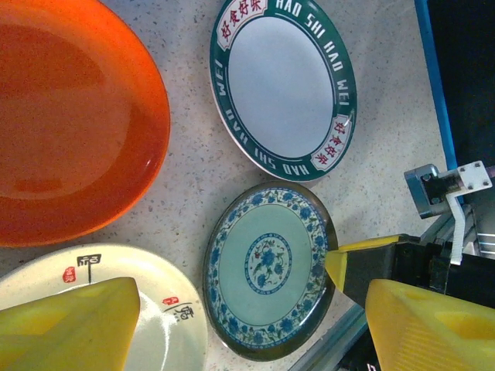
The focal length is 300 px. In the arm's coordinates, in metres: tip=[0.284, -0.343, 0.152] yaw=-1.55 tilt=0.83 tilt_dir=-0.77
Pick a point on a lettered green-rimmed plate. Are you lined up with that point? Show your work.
Lettered green-rimmed plate: at (282, 75)
Going straight down, the gripper lands at: (136, 250)
Gap right in the picture ~ 0.132 m
Gap up in the picture ~ 0.153 m
Picture right, in the arm's axes = (cos(yaw), sin(yaw)) = (cos(-1.55), sin(-1.55)) = (0.021, -1.000)
Picture up, in the arm's axes = (-sin(yaw), cos(yaw)) = (1.000, 0.021)
Move = gap right * picture right + gap up * picture up = 0.132 * (0.021, -1.000) + 0.153 * (1.000, 0.021) = (0.156, -0.129) m
Goal = tip + move = (0.284, -0.343) + (0.156, -0.129) = (0.440, -0.472) m
Length of the move = sqrt(0.156**2 + (-0.129)**2) = 0.202 m
Lined up (within 0.02 m)? 0.202 >= 0.02, so no
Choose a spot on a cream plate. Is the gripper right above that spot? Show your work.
Cream plate: at (171, 335)
Going straight down, the gripper lands at: (136, 250)
Gap right in the picture ~ 0.032 m
Gap up in the picture ~ -0.066 m
Picture right, in the arm's axes = (cos(yaw), sin(yaw)) = (cos(-1.55), sin(-1.55)) = (0.021, -1.000)
Picture up, in the arm's axes = (-sin(yaw), cos(yaw)) = (1.000, 0.021)
Move = gap right * picture right + gap up * picture up = 0.032 * (0.021, -1.000) + (-0.066) * (1.000, 0.021) = (-0.065, -0.033) m
Goal = tip + move = (0.284, -0.343) + (-0.065, -0.033) = (0.219, -0.376) m
Length of the move = sqrt((-0.065)**2 + (-0.033)**2) = 0.073 m
Lined up (within 0.02 m)? 0.073 >= 0.02, so no
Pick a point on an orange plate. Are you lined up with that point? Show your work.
Orange plate: at (85, 115)
Going straight down, the gripper lands at: (136, 250)
Gap right in the picture ~ -0.030 m
Gap up in the picture ~ 0.085 m
Picture right, in the arm's axes = (cos(yaw), sin(yaw)) = (cos(-1.55), sin(-1.55)) = (0.021, -1.000)
Picture up, in the arm's axes = (-sin(yaw), cos(yaw)) = (1.000, 0.021)
Move = gap right * picture right + gap up * picture up = -0.030 * (0.021, -1.000) + 0.085 * (1.000, 0.021) = (0.084, 0.032) m
Goal = tip + move = (0.284, -0.343) + (0.084, 0.032) = (0.368, -0.311) m
Length of the move = sqrt(0.084**2 + 0.032**2) = 0.090 m
Lined up (within 0.02 m)? 0.090 >= 0.02, so no
